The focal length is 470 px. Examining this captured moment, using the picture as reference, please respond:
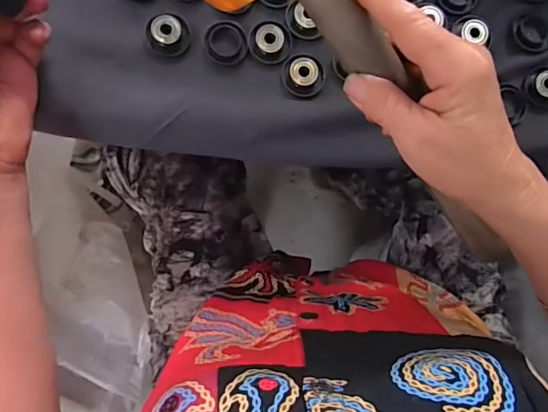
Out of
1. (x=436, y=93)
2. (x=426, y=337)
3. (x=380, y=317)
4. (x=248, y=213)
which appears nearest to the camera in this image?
(x=436, y=93)

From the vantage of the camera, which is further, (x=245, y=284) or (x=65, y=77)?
(x=245, y=284)

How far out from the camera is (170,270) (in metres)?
0.455

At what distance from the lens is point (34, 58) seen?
35.3 cm

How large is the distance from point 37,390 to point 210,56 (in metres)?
0.270

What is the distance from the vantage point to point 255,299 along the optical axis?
1.386ft

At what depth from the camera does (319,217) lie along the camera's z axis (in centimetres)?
86.2

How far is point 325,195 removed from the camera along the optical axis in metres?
0.860

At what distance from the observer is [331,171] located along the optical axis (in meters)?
0.763

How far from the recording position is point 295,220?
870 mm

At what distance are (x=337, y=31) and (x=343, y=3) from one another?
14 mm

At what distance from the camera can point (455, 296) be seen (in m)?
0.446

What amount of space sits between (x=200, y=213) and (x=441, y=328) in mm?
240

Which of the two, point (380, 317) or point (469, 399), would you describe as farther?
point (380, 317)

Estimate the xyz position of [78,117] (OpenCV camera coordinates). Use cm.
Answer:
(-14.2, -6.5, 36.1)

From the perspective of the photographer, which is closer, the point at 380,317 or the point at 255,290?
the point at 380,317

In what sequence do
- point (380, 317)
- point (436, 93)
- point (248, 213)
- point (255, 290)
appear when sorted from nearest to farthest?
1. point (436, 93)
2. point (380, 317)
3. point (255, 290)
4. point (248, 213)

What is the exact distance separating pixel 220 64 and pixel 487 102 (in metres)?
0.216

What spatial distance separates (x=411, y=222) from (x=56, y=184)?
415 mm

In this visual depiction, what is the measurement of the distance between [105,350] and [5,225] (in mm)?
451

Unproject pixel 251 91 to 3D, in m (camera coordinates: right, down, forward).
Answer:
(-0.016, -0.090, 0.375)

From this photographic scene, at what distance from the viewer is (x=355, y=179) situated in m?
0.677

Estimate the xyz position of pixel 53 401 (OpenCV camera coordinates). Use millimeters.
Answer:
(-157, 141, 344)
